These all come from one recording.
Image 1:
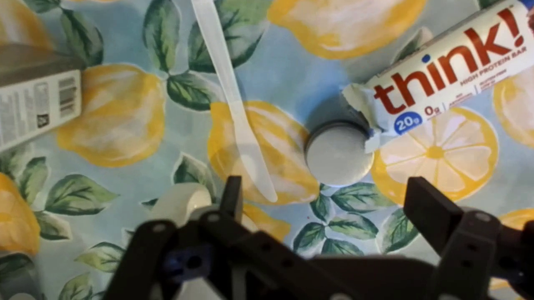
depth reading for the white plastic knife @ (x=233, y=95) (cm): 19.2
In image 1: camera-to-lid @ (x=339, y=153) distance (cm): 19.5
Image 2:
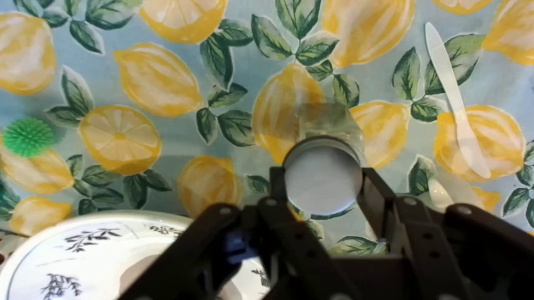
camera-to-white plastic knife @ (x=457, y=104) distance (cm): 26.7
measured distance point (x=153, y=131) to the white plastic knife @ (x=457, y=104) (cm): 28.0
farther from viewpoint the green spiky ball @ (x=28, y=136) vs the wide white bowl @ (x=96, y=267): wide white bowl
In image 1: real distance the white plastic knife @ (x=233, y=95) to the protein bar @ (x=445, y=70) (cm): 11.9
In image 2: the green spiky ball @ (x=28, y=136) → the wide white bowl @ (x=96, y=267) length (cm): 16.3
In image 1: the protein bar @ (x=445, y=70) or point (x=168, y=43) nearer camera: protein bar @ (x=445, y=70)
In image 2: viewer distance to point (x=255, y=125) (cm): 28.8
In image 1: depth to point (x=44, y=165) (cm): 22.0
